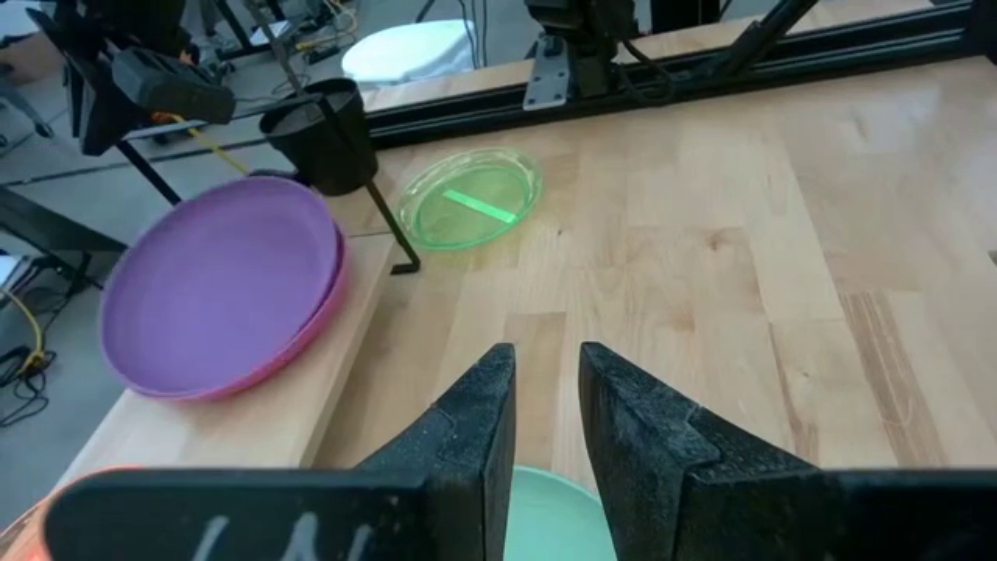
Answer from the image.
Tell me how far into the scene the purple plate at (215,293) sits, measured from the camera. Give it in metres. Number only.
0.416

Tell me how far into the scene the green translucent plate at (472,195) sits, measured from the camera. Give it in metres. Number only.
0.528

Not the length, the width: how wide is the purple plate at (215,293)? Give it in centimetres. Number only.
18.9

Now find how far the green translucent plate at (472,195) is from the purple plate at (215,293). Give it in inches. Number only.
10.1

